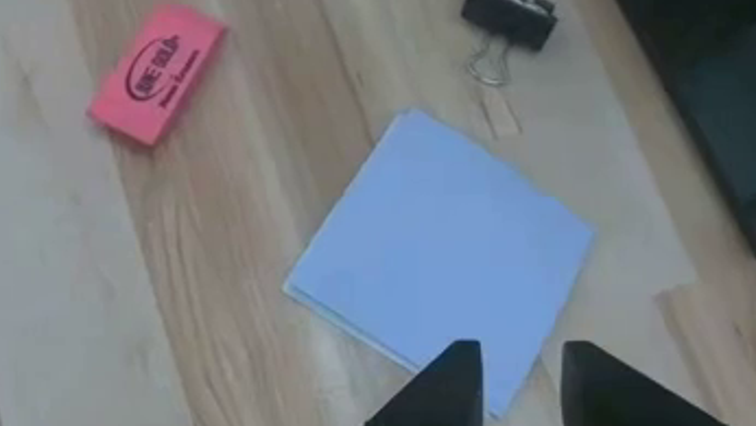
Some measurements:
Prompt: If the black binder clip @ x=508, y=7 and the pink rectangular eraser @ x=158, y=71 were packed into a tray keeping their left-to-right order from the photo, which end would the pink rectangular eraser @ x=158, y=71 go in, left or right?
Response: Left.

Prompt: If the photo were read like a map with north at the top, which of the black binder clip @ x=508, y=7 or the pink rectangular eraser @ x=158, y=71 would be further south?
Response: The pink rectangular eraser.

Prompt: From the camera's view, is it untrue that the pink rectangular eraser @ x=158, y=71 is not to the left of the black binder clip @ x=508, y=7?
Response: Yes.

